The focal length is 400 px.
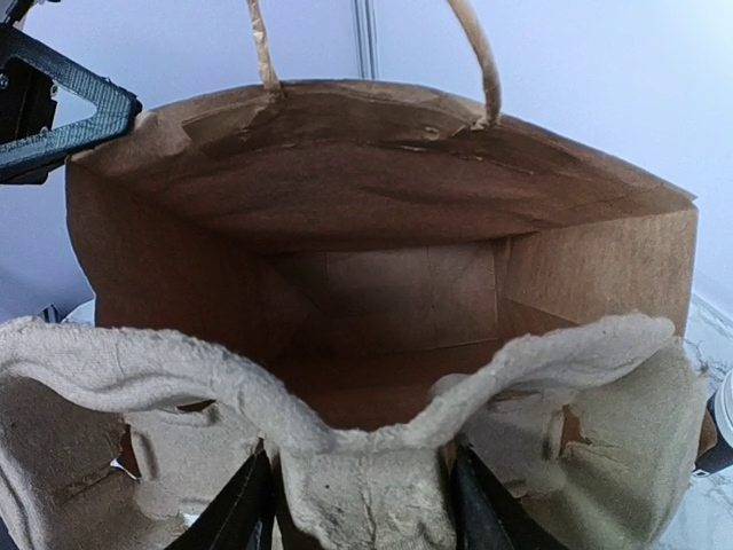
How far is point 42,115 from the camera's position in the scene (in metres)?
0.129

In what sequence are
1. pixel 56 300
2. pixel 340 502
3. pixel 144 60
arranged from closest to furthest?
pixel 340 502, pixel 144 60, pixel 56 300

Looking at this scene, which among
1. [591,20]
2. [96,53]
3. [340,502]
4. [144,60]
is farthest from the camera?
[144,60]

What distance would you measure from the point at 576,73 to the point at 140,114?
54.1 centimetres

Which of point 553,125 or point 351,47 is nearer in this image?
point 553,125

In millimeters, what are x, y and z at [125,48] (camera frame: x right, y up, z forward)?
(-331, 318, 436)

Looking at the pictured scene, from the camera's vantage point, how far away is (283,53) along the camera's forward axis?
0.616 meters

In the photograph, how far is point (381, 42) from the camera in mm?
684

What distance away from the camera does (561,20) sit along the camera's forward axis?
0.410 meters

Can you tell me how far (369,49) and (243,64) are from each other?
26.7 cm

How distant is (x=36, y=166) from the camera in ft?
0.384

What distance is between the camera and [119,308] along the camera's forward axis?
6.02 inches

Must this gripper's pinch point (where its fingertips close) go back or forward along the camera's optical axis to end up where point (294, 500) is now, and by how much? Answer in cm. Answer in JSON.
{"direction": "back", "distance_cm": 2.8}

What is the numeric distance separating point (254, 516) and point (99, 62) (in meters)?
0.598

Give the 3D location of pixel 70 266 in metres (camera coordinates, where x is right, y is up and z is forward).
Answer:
(-0.468, 0.009, 0.530)

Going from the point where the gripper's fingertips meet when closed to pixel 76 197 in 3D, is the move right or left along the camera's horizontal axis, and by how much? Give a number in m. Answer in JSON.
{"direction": "left", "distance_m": 0.111}

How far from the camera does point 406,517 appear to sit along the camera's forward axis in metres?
0.065

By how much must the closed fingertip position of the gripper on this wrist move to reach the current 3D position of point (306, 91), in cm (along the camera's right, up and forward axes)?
(-1.8, 11.0, 2.5)

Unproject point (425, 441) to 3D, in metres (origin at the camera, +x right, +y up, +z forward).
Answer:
(0.013, -0.032, 0.070)

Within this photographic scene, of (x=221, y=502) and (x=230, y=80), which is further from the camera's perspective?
(x=230, y=80)

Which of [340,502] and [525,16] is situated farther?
[525,16]

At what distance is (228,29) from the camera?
0.527 m

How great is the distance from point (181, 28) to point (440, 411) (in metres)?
0.630

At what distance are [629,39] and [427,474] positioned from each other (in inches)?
21.42

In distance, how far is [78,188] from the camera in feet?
0.417

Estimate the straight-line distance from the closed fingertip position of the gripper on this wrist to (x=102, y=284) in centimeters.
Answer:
12.8

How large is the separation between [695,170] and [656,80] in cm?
12.5
